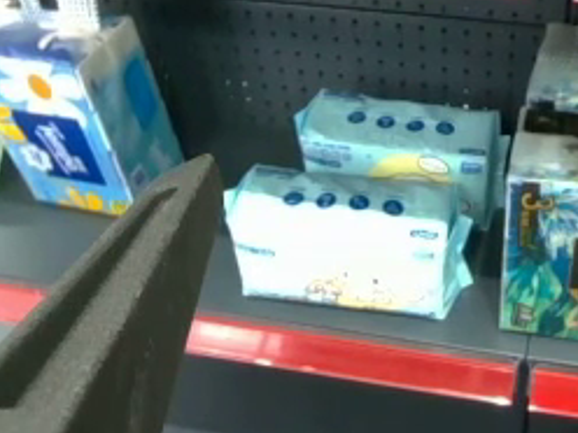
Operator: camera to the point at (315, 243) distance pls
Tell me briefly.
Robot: 27.0 in.
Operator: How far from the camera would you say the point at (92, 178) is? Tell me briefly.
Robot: Roughly 33.0 in from the viewpoint.
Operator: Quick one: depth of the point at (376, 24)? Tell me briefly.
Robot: About 32.7 in from the camera.
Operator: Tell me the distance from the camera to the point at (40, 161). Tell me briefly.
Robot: It's about 33.6 in away.
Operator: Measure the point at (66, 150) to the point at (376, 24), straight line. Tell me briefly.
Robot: Just about 13.4 in.
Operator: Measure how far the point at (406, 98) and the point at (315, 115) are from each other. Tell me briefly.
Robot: Close to 5.3 in.
